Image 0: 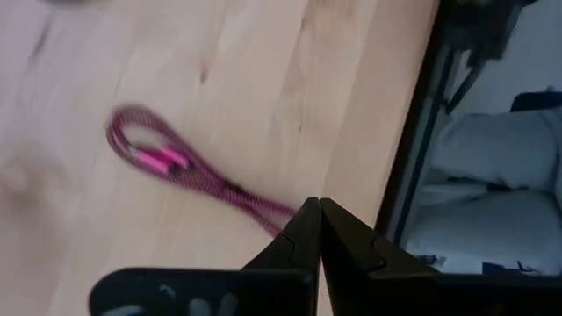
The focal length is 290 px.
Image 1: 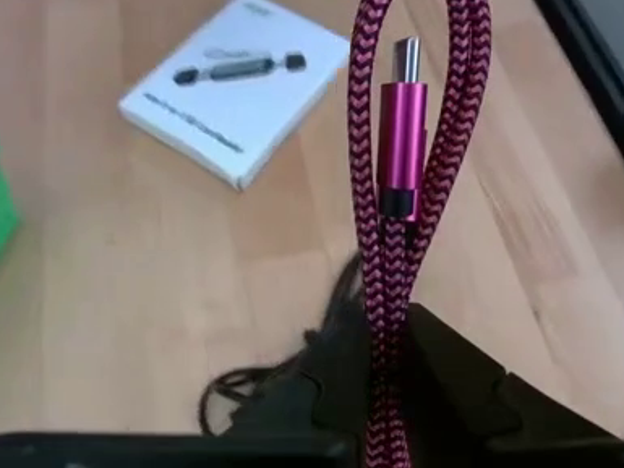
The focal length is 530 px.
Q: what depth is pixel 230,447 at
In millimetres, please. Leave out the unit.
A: 35
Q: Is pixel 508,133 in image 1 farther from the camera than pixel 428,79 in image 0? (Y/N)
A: Y
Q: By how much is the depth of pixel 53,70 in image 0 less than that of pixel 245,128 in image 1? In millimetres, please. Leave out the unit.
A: 130
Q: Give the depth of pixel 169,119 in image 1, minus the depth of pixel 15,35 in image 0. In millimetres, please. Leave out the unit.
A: 135
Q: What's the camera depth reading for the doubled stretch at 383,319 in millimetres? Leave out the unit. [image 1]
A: 95
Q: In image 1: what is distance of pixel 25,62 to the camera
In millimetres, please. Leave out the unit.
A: 320
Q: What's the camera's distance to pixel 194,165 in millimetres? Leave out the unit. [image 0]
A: 168
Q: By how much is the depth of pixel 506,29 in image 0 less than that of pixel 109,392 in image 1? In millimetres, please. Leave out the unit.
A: 62
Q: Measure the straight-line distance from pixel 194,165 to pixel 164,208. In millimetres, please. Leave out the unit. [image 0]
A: 33
